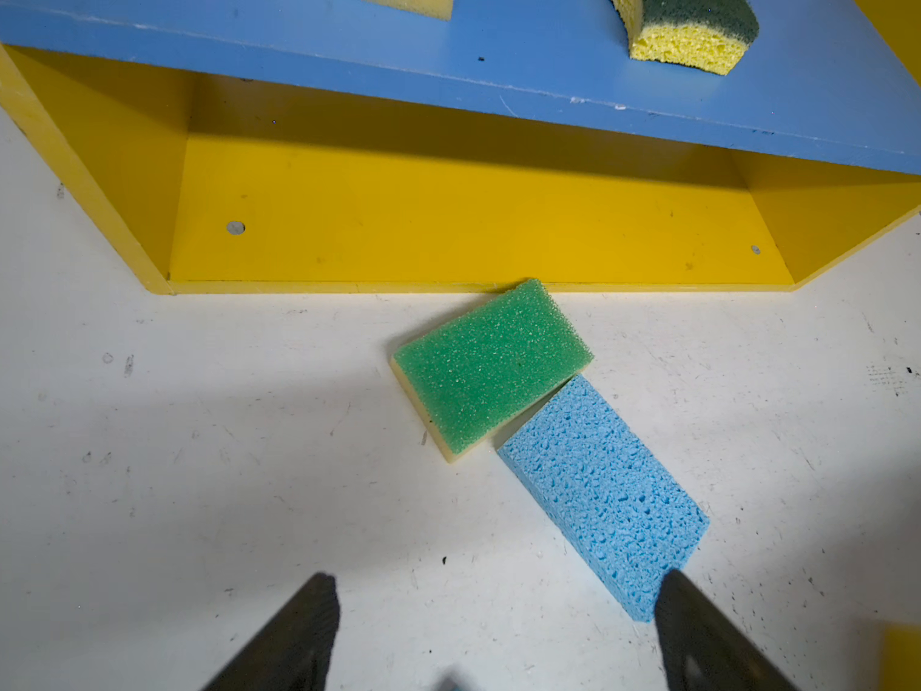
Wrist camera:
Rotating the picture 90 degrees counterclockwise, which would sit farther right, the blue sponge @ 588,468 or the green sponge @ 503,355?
the blue sponge
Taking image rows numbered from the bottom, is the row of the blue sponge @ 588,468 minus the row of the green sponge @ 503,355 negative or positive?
negative
